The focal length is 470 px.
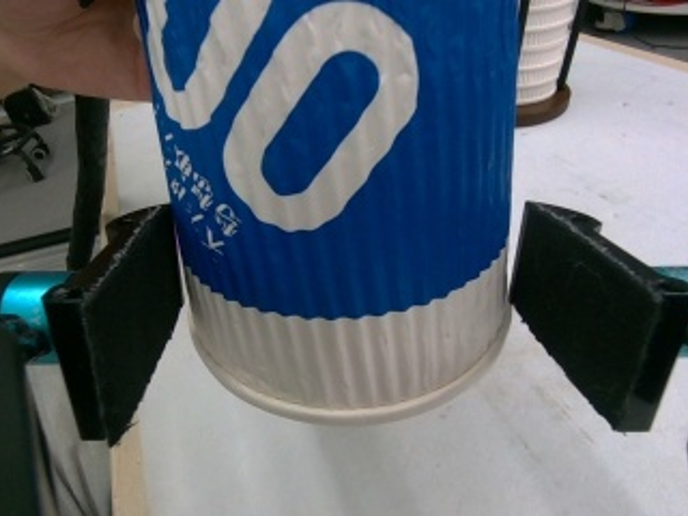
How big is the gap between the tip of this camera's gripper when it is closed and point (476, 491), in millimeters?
108

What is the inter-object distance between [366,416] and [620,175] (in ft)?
0.996

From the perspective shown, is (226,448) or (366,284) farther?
(226,448)

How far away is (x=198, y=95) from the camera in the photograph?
0.074m

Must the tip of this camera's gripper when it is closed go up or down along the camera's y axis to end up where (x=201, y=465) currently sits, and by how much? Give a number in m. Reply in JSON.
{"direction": "down", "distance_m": 0.077}

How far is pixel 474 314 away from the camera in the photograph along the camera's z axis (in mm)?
96

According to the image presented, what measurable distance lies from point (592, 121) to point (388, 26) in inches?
14.86

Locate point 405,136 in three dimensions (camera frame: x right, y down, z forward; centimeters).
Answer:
(0.9, -1.9, 7.2)

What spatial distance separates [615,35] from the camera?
2480 mm

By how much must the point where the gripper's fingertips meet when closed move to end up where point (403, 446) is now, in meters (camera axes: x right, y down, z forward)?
(0.022, 0.068, 0.073)

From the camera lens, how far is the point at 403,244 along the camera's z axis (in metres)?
0.080

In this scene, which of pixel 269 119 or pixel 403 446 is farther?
pixel 403 446

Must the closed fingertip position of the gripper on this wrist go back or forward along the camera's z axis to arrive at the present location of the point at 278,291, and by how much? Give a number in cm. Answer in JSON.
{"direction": "back", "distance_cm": 2.9}

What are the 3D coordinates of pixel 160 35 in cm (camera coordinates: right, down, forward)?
(-3.0, -3.6, 7.4)

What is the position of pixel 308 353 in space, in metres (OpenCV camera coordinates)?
(-0.007, 0.018, 0.087)

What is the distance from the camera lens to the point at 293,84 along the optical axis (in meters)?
0.069

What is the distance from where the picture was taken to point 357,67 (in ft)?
0.221

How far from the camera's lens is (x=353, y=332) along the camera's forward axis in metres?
0.085

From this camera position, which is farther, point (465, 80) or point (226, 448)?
point (226, 448)

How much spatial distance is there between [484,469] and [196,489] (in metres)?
0.109

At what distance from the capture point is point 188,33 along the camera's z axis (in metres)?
0.070

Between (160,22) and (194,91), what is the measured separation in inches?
0.49

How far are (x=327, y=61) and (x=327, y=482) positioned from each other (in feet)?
0.516

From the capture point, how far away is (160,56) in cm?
7.6
